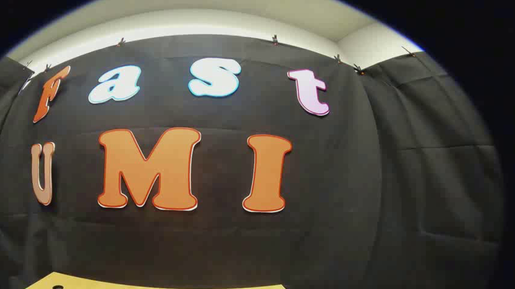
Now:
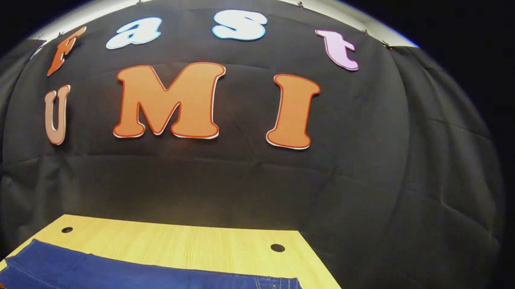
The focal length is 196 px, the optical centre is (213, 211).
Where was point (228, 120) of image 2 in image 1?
[206, 189]
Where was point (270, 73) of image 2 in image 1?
[243, 135]
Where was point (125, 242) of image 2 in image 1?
out of view
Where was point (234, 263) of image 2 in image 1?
out of view
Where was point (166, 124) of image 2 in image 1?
[147, 196]
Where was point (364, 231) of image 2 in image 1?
[346, 275]
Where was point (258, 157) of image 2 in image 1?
[236, 224]
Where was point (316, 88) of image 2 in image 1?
[288, 145]
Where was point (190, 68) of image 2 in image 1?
[168, 134]
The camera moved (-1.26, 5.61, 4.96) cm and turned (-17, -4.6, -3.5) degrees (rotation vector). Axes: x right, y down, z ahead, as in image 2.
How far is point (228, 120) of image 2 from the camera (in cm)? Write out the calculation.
Match in image 1: (206, 189)
Lens distortion: too large to triangulate
Depth ≈ 58.1 cm
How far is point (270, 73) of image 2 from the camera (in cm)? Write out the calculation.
Match in image 1: (243, 135)
Lens distortion: too large to triangulate
Depth ≈ 49.0 cm
